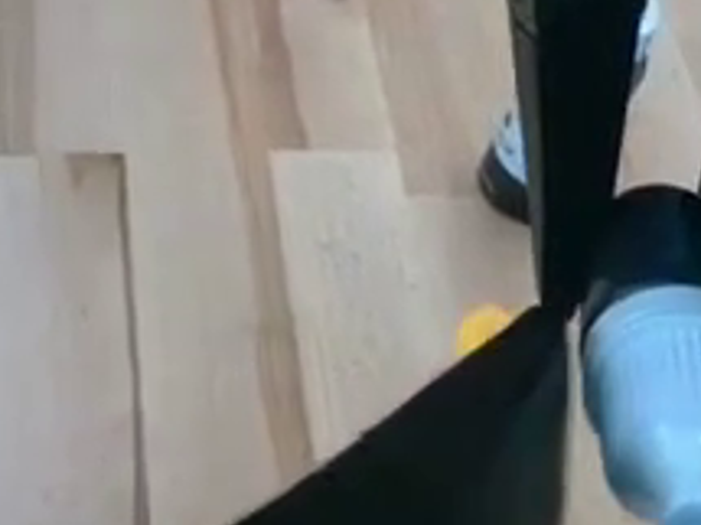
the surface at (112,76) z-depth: 37 centimetres.
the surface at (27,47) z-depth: 37 centimetres.
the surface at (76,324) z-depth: 32 centimetres.
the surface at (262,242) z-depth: 35 centimetres.
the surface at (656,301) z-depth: 10 centimetres.
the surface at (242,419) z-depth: 32 centimetres.
